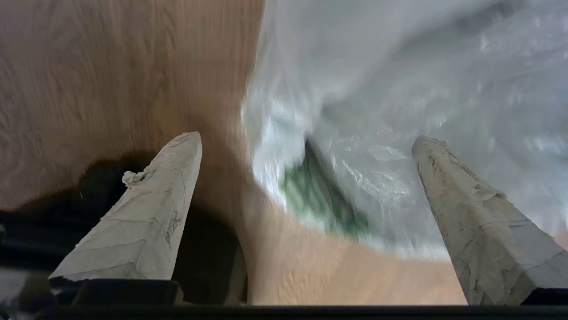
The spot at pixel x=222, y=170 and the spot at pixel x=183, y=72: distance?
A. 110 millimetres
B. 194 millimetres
B. 194 millimetres

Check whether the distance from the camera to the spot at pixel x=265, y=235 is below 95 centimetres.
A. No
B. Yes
B. Yes

